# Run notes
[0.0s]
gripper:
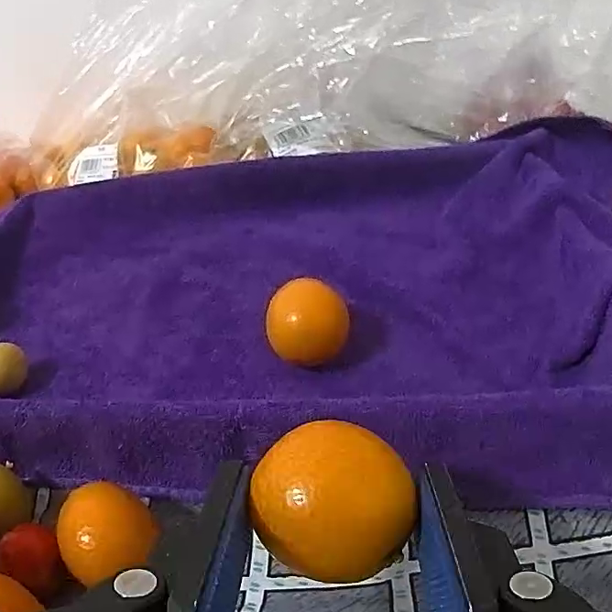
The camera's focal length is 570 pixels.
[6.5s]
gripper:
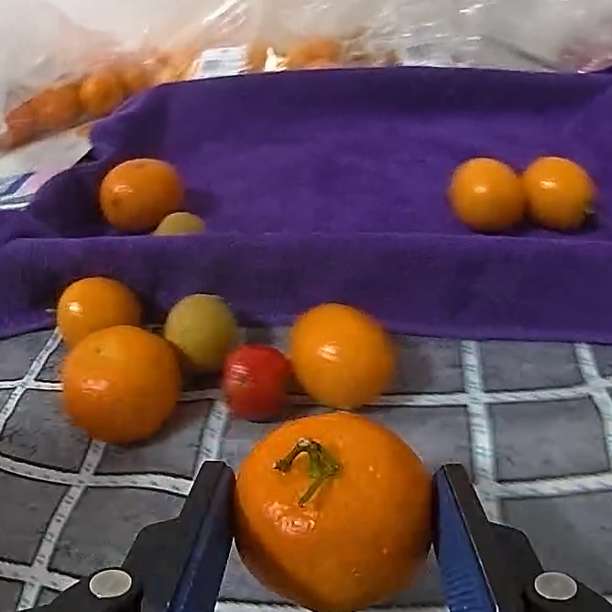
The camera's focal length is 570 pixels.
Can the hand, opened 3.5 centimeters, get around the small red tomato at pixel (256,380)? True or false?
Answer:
True.
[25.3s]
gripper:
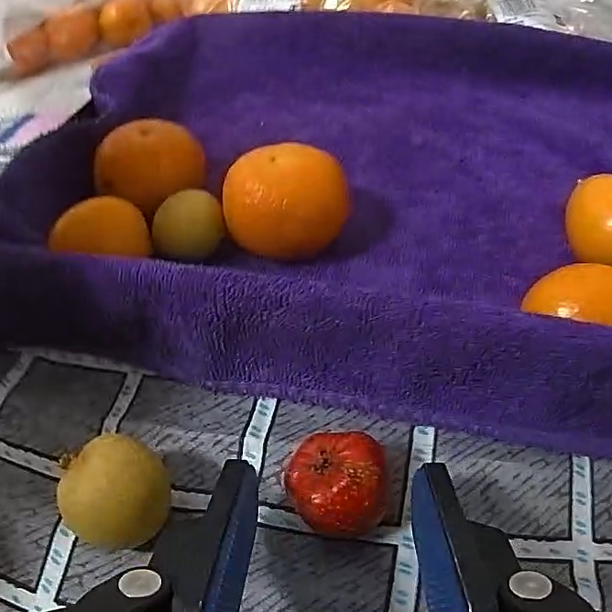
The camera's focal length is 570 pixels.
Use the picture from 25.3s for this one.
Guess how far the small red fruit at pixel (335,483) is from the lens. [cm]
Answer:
The estimated depth of the small red fruit at pixel (335,483) from the camera is 11.5 centimeters.
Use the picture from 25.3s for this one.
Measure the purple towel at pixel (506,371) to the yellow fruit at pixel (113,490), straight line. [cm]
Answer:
In the real scene, the purple towel at pixel (506,371) and the yellow fruit at pixel (113,490) are separated by 9.1 centimeters, point to point.
